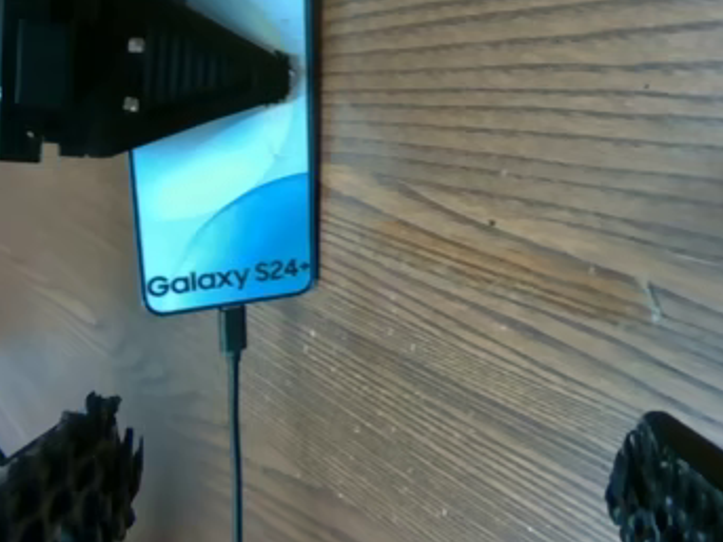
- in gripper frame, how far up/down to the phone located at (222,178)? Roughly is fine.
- Down by 4 centimeters.
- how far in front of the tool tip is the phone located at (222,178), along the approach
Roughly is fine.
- Roughly 19 centimeters.
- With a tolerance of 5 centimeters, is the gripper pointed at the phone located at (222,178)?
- no
